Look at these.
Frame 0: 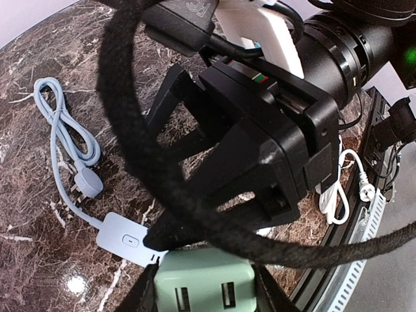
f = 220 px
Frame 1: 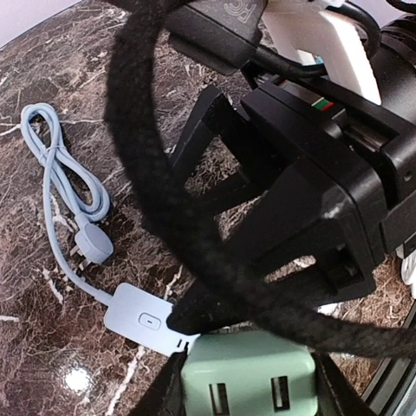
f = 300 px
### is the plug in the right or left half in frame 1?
Left.

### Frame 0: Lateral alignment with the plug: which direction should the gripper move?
Left.

